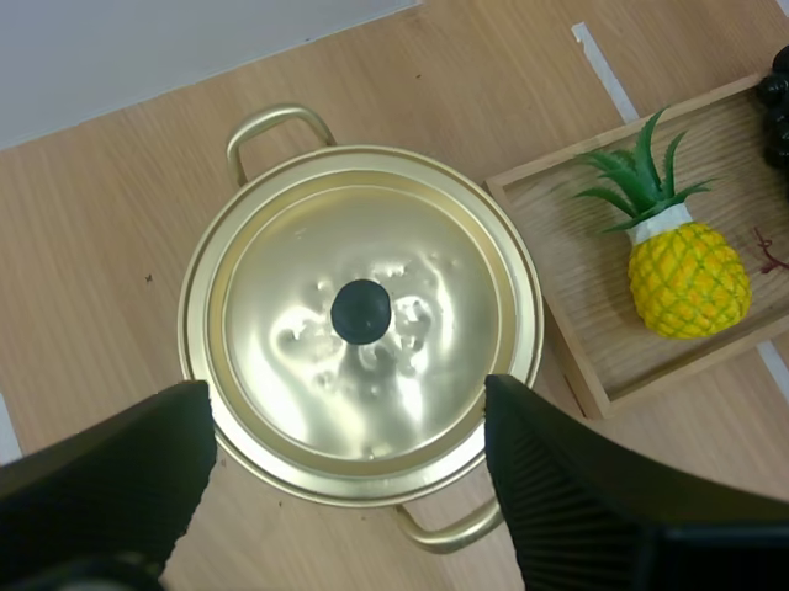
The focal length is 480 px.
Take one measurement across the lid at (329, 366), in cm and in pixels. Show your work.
Real span ≈ 17.0 cm
Edges: (259, 476), (455, 172)
Span in the image = √((455 − 259)² + (476 − 172)²) = 362 px
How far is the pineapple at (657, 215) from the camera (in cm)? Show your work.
Real span ≈ 11.5 cm
Edges: (622, 150), (718, 330)
Span in the image = √((718 − 622)² + (330 − 150)²) = 204 px
Depth = focal length × real span ÷ span in the image = 480 × 11.5 ÷ 204 = 27.1 cm
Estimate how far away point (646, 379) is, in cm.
29.3
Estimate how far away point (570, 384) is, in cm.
30.1
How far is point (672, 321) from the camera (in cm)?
26.2
